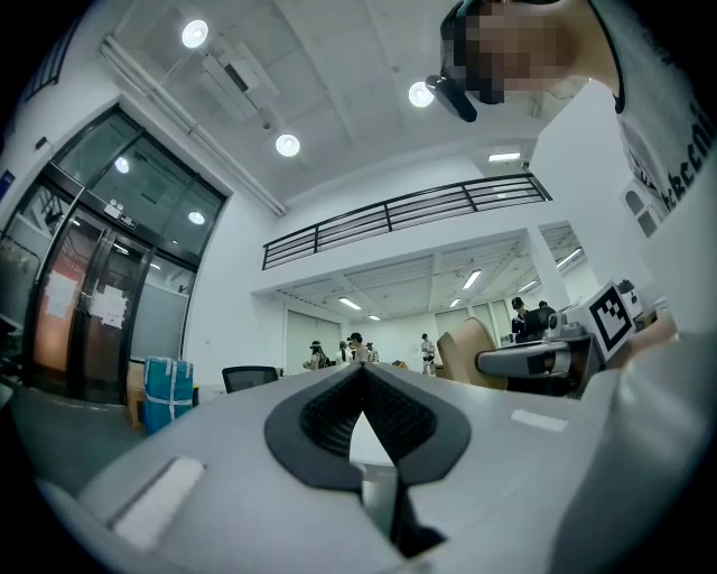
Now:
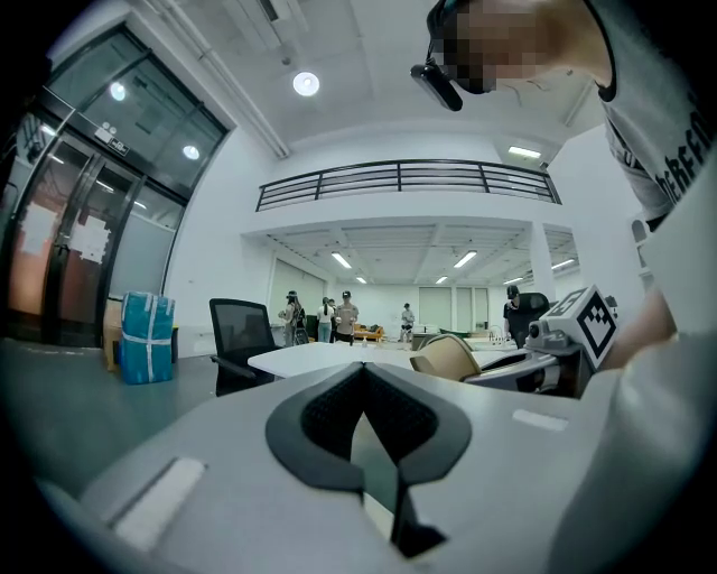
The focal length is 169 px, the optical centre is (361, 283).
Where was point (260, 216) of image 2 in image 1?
[267, 274]
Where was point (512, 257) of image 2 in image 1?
[519, 264]
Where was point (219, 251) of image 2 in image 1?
[232, 311]
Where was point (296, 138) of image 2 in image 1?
[290, 195]
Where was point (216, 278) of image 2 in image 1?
[233, 337]
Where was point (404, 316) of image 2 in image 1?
[424, 347]
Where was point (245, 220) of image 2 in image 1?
[254, 279]
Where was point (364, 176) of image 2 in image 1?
[356, 222]
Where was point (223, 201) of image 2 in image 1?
[231, 264]
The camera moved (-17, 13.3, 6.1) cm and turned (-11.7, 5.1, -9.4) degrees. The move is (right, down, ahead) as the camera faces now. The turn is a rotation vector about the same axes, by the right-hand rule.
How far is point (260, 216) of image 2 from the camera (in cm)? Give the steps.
Match in image 1: (267, 274)
Lens distortion: too large to triangulate
Depth ≈ 283.6 cm
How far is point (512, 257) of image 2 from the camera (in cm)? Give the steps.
Match in image 1: (519, 264)
Lens distortion: too large to triangulate
Depth ≈ 386.5 cm
